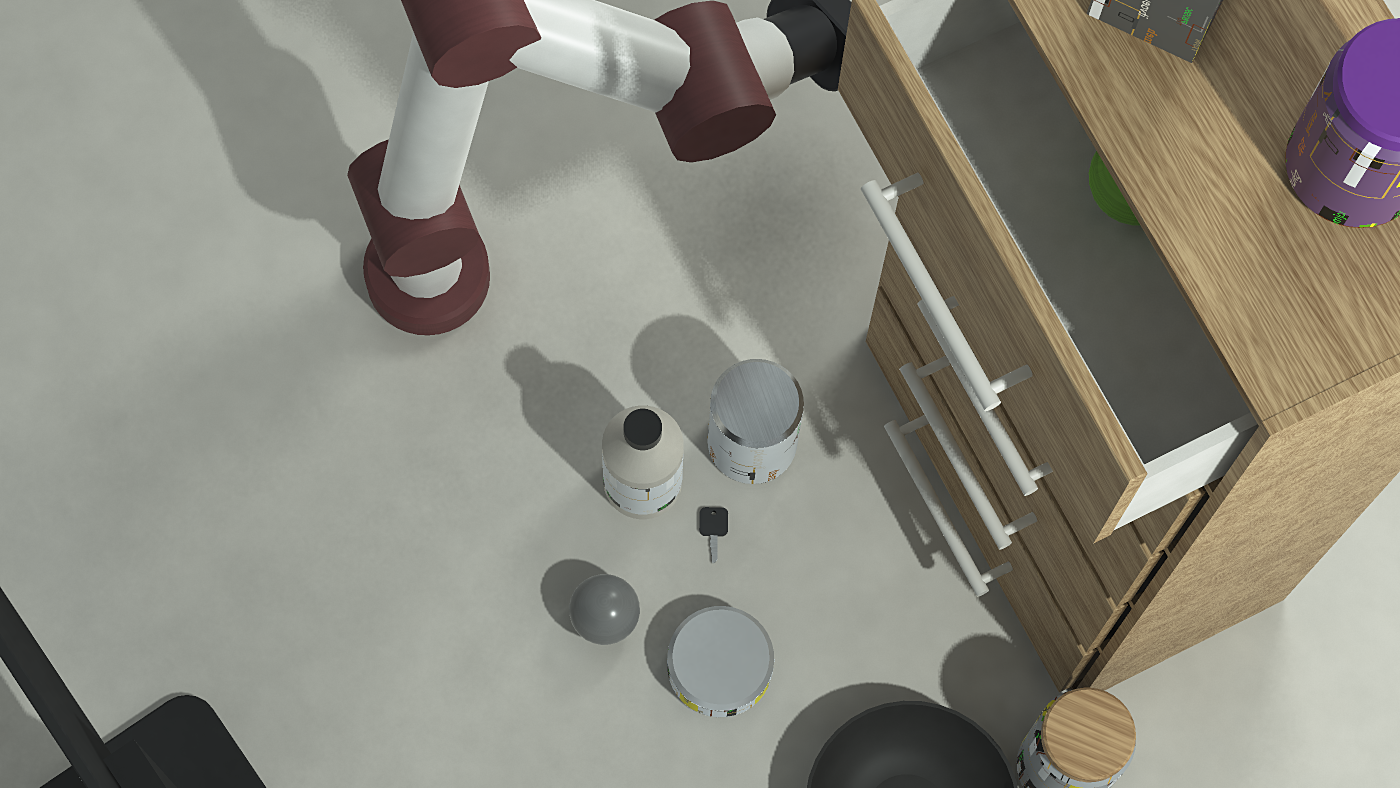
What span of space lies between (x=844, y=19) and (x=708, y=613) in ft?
1.61

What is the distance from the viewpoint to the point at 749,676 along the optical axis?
2.22 metres

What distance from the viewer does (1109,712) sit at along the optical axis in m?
2.11

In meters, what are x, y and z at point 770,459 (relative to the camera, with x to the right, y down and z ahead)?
(0.056, 0.052, 2.241)

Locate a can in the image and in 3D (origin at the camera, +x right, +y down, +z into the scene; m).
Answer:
(720,661), at (0.016, 0.212, 2.223)

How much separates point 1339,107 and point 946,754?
858 millimetres

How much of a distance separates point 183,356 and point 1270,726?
94.0 centimetres

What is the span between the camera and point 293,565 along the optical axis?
2276mm

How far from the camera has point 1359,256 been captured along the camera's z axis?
159.7cm

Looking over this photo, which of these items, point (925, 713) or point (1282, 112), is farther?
point (925, 713)

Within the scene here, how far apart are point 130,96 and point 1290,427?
1200mm

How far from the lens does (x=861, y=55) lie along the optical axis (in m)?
1.69

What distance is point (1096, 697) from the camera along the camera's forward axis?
211.3 centimetres

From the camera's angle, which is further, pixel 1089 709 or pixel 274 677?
pixel 274 677

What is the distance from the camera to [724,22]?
1975 mm

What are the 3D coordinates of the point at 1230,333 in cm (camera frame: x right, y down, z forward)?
(29.9, -3.4, 158.1)

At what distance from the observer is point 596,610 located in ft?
7.26

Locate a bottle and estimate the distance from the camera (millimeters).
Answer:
[642,462], 2181 millimeters

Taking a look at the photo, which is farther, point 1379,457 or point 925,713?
point 925,713
